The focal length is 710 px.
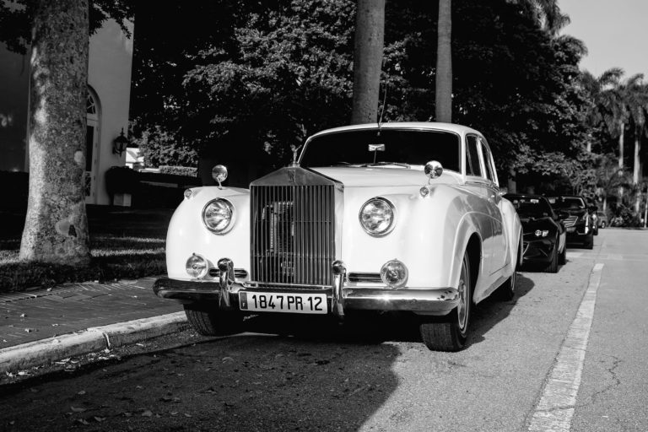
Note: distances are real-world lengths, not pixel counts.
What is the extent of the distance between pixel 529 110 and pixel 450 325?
2358 cm

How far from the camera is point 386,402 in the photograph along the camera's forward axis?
4.12 metres

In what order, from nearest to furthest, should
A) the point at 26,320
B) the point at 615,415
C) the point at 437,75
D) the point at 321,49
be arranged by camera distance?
the point at 615,415
the point at 26,320
the point at 437,75
the point at 321,49

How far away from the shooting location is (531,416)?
3.92 m

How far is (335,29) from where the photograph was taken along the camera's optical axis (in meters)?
26.9

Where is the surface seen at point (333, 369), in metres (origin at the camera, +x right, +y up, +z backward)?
(0.07, -1.06, -4.90)

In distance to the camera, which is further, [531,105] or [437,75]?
[531,105]

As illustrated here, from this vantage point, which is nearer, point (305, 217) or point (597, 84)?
point (305, 217)

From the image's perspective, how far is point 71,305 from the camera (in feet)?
21.2

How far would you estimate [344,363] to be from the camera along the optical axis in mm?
5086

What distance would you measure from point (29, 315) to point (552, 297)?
6.22 m

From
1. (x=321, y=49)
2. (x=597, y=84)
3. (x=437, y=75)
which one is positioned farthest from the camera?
(x=597, y=84)

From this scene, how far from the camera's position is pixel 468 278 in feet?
18.8

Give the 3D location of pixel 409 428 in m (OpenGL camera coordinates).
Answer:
(0.44, -1.10, -3.67)

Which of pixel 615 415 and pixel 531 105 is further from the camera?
pixel 531 105

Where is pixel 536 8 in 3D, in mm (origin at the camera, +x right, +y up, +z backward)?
(11476, 11248, -38188)

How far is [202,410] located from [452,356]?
2234 mm

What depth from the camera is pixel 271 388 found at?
4.37m

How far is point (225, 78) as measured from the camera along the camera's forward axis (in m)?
26.6

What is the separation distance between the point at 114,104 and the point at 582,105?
2073cm

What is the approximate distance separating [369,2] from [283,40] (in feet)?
46.7

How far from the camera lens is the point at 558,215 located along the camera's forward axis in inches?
551

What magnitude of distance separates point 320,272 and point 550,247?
7.90 meters
